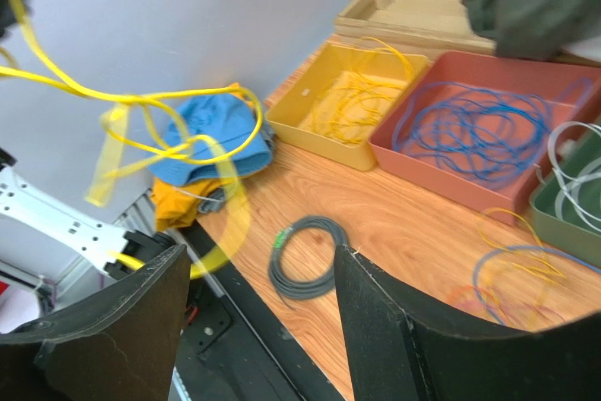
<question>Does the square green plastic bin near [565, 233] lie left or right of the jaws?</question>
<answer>Looks like right.</answer>
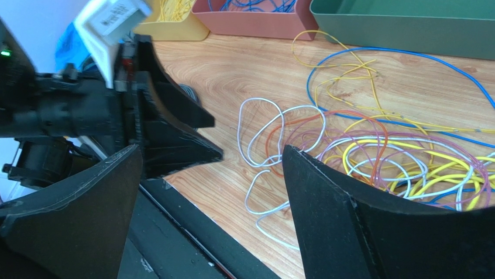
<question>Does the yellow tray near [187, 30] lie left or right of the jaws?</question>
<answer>Looks like left.</answer>
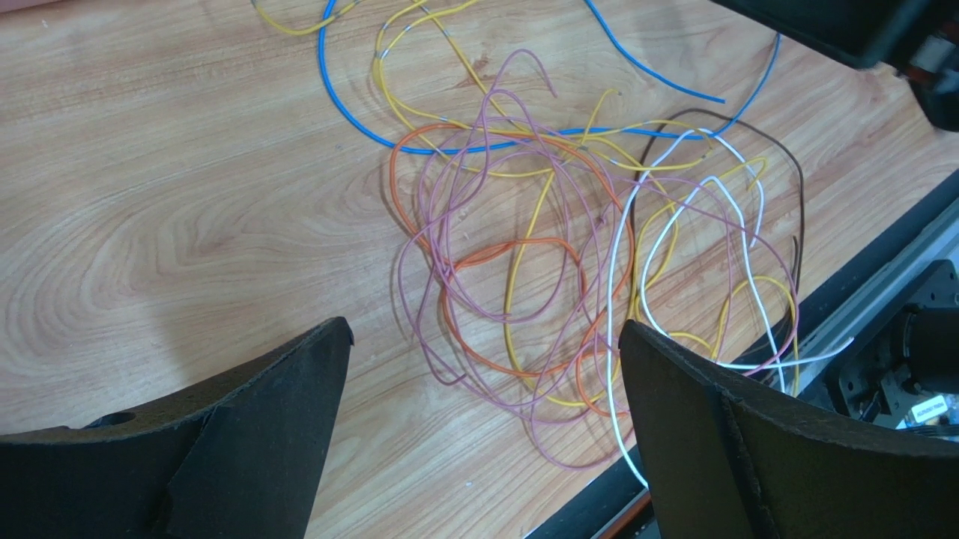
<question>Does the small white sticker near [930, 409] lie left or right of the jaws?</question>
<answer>Looks like right.</answer>
